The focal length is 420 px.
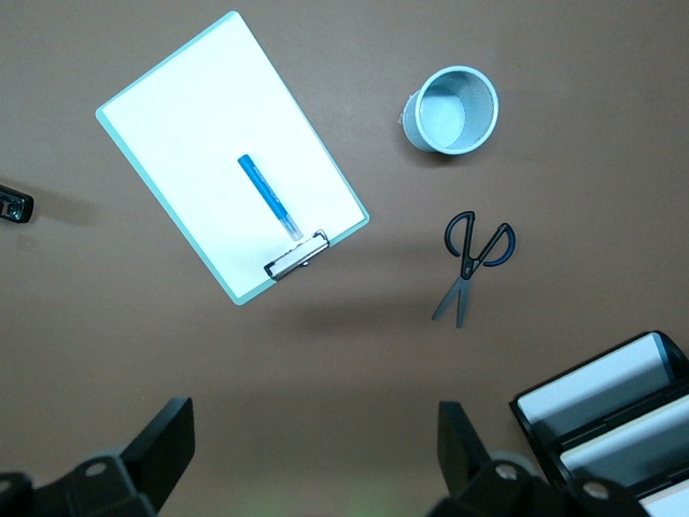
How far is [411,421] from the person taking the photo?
626 mm

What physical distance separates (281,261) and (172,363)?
22.3 cm

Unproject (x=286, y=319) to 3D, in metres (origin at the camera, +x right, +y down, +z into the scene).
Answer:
(-0.085, 0.083, 0.589)

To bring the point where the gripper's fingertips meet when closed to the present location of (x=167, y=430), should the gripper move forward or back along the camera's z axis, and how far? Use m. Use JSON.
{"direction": "back", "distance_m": 0.036}

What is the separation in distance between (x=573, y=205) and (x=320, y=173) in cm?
34.5

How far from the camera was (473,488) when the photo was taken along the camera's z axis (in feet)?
0.330

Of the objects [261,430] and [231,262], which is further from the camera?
[261,430]

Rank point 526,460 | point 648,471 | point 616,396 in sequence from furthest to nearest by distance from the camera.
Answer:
point 526,460 → point 616,396 → point 648,471

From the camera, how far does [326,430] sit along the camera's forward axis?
626 mm

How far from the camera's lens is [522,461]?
2.098 feet

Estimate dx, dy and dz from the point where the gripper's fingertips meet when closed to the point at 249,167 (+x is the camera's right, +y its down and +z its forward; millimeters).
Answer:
(-114, -178, 368)

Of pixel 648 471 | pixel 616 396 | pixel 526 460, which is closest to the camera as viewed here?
pixel 648 471

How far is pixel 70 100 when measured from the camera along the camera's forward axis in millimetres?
523

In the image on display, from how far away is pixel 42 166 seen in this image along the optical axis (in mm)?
539

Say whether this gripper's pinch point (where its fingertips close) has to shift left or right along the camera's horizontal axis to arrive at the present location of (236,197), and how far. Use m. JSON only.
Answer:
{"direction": "left", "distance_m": 0.136}

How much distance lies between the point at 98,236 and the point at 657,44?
767mm

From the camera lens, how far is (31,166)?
1.767 ft

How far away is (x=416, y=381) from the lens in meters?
0.613

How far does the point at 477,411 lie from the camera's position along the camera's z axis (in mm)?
624

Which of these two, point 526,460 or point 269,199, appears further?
point 526,460

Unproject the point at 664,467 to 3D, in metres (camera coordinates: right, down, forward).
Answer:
(0.383, 0.250, 0.498)

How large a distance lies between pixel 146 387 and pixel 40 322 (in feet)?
0.566

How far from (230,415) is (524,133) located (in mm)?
573

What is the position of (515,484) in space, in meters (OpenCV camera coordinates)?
(0.041, 0.054, 0.100)

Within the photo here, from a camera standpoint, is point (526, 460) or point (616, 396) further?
point (526, 460)

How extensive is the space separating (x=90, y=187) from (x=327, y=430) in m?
0.475

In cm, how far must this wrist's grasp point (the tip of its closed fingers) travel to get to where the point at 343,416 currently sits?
49.0
